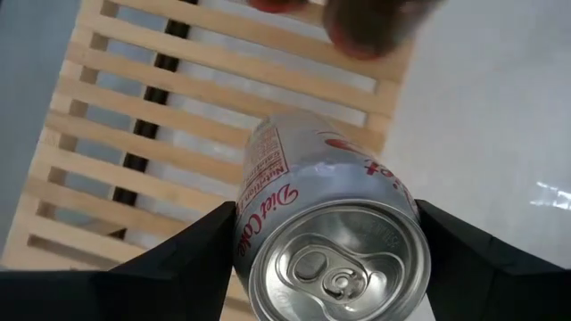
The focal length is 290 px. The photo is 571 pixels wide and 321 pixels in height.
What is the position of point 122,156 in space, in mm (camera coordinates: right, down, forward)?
(-126, -6, 218)

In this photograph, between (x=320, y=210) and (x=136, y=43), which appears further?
(x=136, y=43)

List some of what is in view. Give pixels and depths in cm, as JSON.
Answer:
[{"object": "silver Diet Coke can", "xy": [322, 226], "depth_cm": 8.3}]

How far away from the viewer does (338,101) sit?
0.217m

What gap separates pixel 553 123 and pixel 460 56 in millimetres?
153

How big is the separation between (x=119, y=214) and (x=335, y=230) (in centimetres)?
19.4

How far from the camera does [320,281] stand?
0.086 meters

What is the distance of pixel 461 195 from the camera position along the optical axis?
0.383 m

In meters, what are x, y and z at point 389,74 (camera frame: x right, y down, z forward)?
(0.076, -0.067, 0.216)

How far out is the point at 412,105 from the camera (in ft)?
1.268

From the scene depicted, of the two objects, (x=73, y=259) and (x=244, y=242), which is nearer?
(x=244, y=242)

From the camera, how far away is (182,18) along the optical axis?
218 mm

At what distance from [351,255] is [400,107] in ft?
1.131

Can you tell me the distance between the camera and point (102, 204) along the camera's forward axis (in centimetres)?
21.6

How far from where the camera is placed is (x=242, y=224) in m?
0.089

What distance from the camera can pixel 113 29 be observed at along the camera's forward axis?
0.721ft

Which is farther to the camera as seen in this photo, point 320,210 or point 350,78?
point 350,78

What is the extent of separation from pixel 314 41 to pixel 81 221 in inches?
8.80
